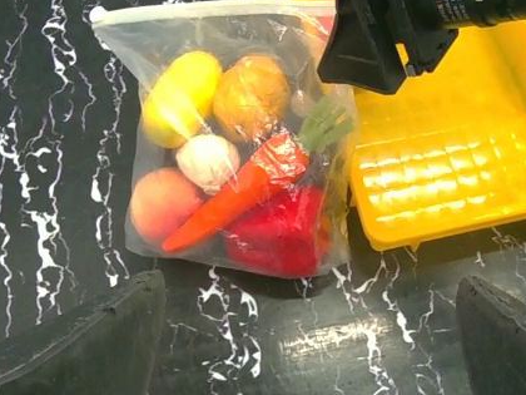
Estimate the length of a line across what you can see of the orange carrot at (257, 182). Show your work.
Physical span ≈ 17.5 cm
Endpoints: (186, 249), (338, 107)
Apparent span = √((338 − 186)² + (249 − 107)²) = 208 px
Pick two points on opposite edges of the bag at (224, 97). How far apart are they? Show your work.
Physical span ≈ 23.2 cm
Endpoints: (219, 2), (235, 267)
Apparent span = √((235 − 219)² + (267 − 2)²) = 265 px
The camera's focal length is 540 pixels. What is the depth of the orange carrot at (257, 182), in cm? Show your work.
Distance from the camera = focal length × physical span / apparent span = 540 × 17.5 / 208 = 45.4 cm
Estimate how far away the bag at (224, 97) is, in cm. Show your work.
Distance from the camera = focal length × physical span / apparent span = 540 × 23.2 / 265 = 47.3 cm
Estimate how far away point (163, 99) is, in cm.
44.3
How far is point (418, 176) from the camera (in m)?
0.56
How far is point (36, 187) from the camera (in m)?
0.54
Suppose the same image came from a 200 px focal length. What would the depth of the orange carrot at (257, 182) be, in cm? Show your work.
Distance from the camera = focal length × physical span / apparent span = 200 × 17.5 / 208 = 16.8 cm
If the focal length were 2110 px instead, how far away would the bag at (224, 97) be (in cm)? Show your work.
Distance from the camera = focal length × physical span / apparent span = 2110 × 23.2 / 265 = 184.7 cm
